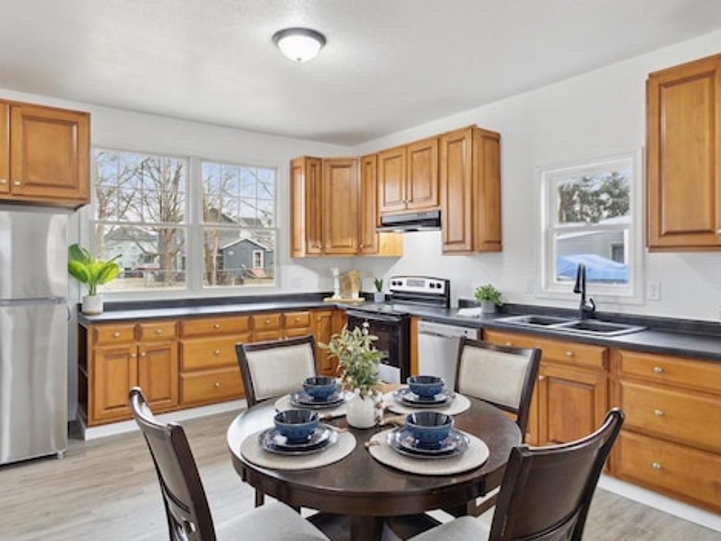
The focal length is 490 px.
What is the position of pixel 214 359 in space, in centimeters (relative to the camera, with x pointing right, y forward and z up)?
(-127, 424, -77)

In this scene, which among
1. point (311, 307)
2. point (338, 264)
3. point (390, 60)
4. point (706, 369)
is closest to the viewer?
point (706, 369)

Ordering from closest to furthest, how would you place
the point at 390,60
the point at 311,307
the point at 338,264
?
the point at 390,60 → the point at 311,307 → the point at 338,264

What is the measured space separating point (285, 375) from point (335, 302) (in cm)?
246

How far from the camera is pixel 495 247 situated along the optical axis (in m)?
4.09

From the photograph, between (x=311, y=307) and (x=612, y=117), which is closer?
(x=612, y=117)

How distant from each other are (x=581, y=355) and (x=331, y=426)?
1828 mm

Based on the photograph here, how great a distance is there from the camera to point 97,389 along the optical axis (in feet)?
12.2

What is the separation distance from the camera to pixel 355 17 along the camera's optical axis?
2.64 metres

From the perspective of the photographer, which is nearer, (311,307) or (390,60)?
(390,60)

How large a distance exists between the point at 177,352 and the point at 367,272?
2.35 meters

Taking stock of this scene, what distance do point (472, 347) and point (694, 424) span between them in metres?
1.18

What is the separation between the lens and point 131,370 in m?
3.84

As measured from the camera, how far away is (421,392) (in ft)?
6.80

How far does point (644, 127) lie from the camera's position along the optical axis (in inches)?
127

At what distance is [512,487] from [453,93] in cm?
342

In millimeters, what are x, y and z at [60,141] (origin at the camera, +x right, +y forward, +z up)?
(-2157, 3453, 933)

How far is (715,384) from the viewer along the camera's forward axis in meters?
2.44

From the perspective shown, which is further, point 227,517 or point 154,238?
point 154,238

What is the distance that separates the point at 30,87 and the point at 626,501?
4.95 m

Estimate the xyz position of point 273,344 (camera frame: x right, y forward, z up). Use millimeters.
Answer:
(-447, 2503, -376)

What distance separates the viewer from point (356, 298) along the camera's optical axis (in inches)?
211

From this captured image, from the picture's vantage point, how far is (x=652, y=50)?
3139mm
